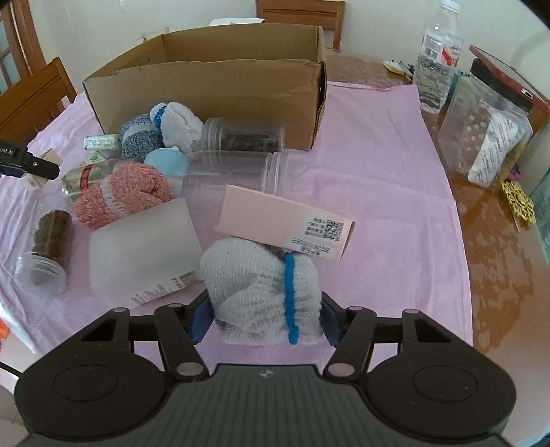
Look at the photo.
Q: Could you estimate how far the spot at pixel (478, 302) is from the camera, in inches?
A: Approximately 6.4 inches.
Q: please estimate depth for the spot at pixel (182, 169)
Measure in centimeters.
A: Approximately 21.1 centimeters.
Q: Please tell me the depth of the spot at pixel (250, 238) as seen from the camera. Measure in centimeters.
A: Its depth is about 15.2 centimeters.
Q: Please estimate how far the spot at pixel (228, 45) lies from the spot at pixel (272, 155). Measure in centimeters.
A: Looks like 31.7 centimeters.
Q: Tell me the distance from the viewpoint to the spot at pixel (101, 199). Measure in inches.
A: About 6.4 inches.
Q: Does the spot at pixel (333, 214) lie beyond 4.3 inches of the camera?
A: yes
